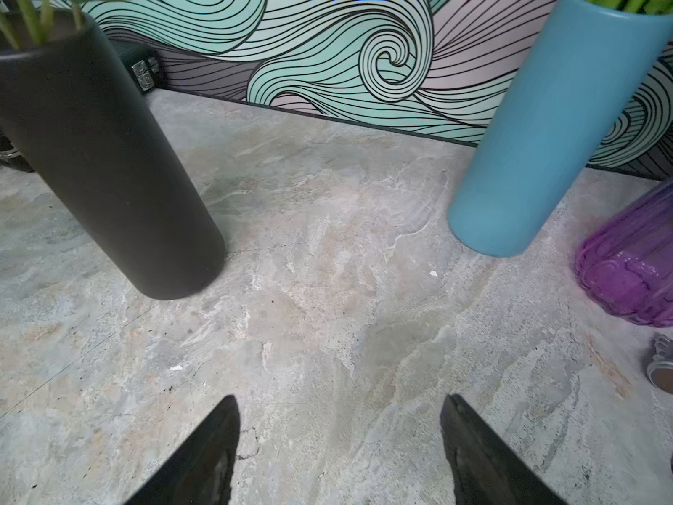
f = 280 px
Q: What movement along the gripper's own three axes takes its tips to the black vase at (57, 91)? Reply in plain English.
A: 155 millimetres left, 91 millimetres up and 111 millimetres forward in the gripper frame.
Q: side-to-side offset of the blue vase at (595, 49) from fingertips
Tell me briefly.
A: Roughly 175 millimetres right for the blue vase at (595, 49).
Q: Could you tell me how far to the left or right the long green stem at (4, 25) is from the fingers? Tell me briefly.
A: 175 millimetres left, approximately.
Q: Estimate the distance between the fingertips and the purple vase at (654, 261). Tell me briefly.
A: 336 millimetres, roughly.
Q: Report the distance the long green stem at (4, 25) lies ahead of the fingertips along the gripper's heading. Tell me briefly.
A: It's 118 millimetres.
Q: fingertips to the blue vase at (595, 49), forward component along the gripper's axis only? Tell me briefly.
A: The blue vase at (595, 49): 167 millimetres.
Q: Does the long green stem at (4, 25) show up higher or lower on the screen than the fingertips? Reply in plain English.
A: The long green stem at (4, 25) is higher in the 2D image.
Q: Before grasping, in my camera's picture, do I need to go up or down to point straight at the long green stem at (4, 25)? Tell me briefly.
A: I'd say up.
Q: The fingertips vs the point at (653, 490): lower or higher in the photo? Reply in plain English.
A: In the photo, the fingertips appear higher than the point at (653, 490).
